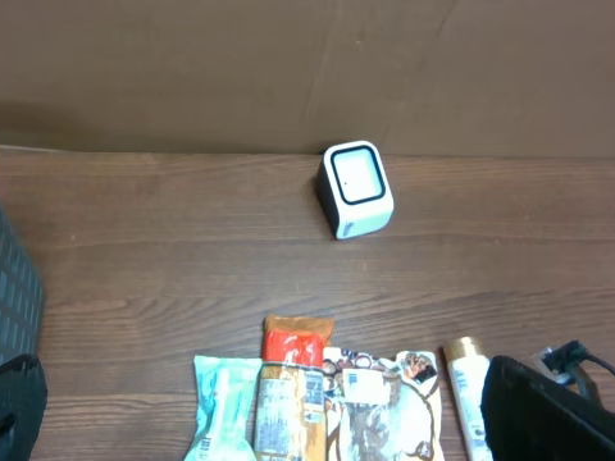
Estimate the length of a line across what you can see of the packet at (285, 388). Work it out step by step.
True size ≈ 7.6 cm
Opposite edges: (261, 387), (322, 391)
Size in the image = √((322 − 261)² + (391 − 387)²) = 61 px
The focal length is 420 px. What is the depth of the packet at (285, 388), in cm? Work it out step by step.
Depth = focal length × true size ÷ size in the image = 420 × 7.6 ÷ 61 = 52.3 cm
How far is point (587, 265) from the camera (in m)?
0.669
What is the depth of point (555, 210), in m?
0.716
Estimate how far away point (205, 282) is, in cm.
59.4
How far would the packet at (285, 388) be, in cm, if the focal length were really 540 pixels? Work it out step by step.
Depth = focal length × true size ÷ size in the image = 540 × 7.6 ÷ 61 = 67.3 cm
